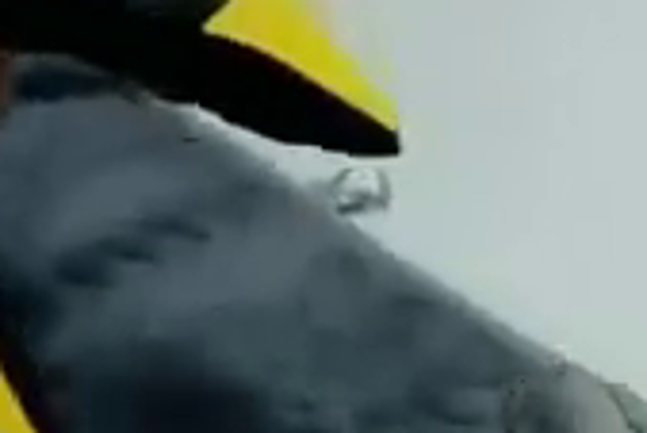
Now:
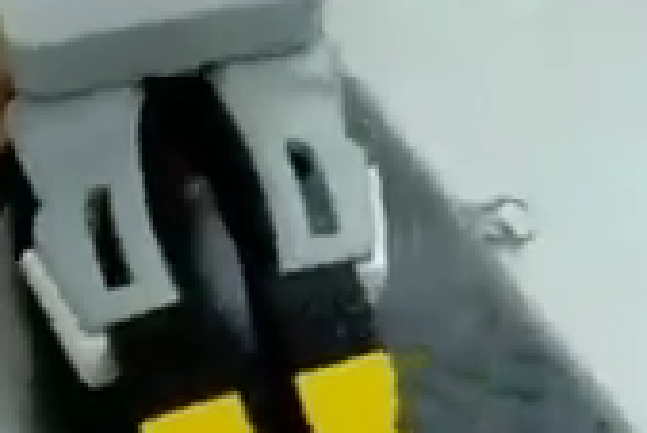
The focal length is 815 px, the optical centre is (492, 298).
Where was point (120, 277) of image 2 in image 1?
moved
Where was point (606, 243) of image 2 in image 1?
[467, 172]
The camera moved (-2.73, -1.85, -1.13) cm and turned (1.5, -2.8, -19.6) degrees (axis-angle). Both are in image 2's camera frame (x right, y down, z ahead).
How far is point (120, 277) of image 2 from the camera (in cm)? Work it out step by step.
In image 1: it moved, so can't triangulate
Estimated depth ≈ 16.0 cm
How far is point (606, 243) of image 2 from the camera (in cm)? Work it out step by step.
In image 1: (467, 172)
Lens distortion: small
With the camera's turn undone = (467, 172) rotated by (-1.5, 2.8, 19.6) degrees = (546, 199)
Shift in x = 546 - 606 = -60 px
Pixels from centre = 546 - 492 = 54 px
Depth = (focal length * move right - pixels from centre * move ahead) / shift = (815 * (-2.73) - 54 * (-1.13)) / (-60) = (-2224.95 - (-61.02)) / (-60) = -2163.93 / (-60) = 36.1 cm
